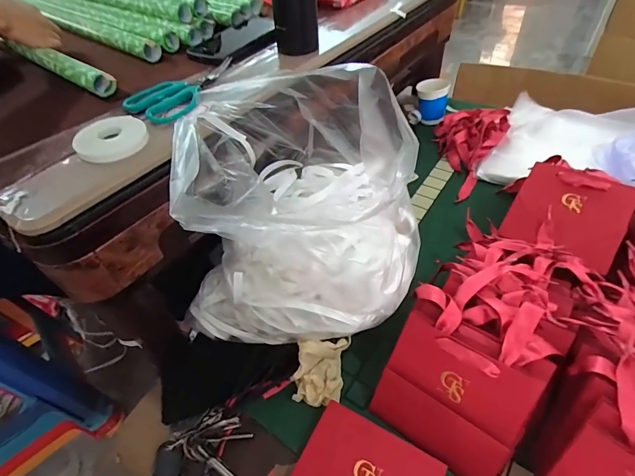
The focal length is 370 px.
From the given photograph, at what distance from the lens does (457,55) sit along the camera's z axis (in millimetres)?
2266

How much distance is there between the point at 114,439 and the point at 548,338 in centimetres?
98.0

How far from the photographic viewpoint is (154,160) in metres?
0.434

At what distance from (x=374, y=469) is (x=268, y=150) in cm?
39.6

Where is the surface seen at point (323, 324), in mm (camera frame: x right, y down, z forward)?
(7, 99, 420)

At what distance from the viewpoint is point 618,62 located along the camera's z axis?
1799mm

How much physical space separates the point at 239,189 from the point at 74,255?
0.562ft

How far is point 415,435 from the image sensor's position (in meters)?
0.413

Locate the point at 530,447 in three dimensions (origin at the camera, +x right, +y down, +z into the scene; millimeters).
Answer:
(232, 228, 404)

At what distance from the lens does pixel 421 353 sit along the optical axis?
407 mm

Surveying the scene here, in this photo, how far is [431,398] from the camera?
406 mm

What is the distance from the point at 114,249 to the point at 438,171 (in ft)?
1.937

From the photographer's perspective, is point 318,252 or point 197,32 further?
point 197,32

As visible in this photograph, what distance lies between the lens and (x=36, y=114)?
2.057 feet

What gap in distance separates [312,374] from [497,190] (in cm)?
48.7

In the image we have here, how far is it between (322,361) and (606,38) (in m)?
2.199

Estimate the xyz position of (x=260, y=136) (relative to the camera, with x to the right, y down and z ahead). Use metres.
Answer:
(-0.074, -0.131, 0.481)

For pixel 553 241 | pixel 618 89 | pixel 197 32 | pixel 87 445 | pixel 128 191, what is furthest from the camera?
pixel 618 89

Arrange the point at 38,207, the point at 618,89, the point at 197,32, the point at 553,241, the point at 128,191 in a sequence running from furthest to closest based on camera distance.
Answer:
the point at 618,89 > the point at 197,32 > the point at 553,241 > the point at 128,191 > the point at 38,207

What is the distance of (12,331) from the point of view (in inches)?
35.21

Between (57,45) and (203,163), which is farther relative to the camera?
(57,45)

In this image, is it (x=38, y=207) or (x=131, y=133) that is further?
(x=131, y=133)

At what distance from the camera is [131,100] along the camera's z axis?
454 millimetres
